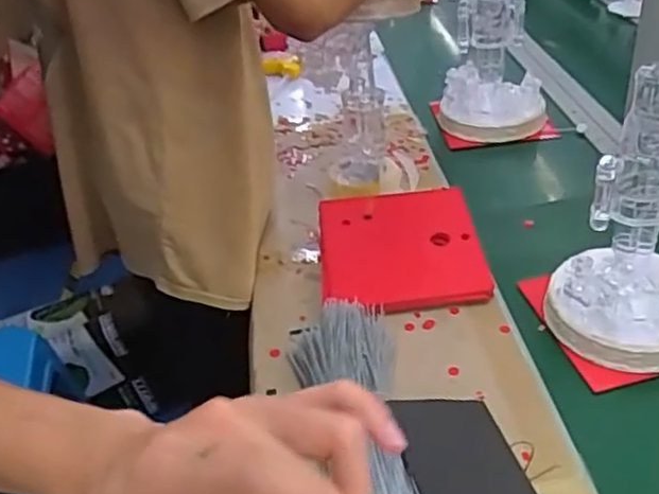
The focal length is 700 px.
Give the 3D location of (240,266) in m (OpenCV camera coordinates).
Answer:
(-0.116, 0.026, 0.945)

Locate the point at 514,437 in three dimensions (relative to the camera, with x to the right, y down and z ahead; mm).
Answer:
(201, 207, 742)

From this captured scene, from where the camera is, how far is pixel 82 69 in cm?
88.2

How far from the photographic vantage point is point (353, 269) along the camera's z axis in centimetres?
96.6

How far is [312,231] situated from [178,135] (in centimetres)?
30.2

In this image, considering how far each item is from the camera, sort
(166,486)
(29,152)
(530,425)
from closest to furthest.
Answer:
(166,486) → (530,425) → (29,152)

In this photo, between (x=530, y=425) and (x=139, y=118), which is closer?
(x=530, y=425)

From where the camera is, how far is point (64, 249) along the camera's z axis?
8.143 feet

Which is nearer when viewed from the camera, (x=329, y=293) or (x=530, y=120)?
(x=329, y=293)

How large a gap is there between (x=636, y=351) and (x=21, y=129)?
2256 mm

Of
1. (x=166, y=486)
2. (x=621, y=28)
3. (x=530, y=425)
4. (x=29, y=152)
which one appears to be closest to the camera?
(x=166, y=486)

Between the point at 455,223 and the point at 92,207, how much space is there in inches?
20.57

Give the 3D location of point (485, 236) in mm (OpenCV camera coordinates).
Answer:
(250, -16, 1099)

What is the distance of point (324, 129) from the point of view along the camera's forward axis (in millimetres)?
1406

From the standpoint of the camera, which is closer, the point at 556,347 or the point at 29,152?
the point at 556,347

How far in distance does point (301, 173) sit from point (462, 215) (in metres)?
0.38

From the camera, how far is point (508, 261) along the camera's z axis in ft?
3.43

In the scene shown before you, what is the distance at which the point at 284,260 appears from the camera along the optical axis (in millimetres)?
1069

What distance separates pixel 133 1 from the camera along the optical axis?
2.649 feet

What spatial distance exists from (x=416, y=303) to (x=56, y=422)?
64.5cm

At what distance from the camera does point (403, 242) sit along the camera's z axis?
1.00m

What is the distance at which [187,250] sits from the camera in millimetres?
950

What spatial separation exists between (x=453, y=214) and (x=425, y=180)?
231 millimetres
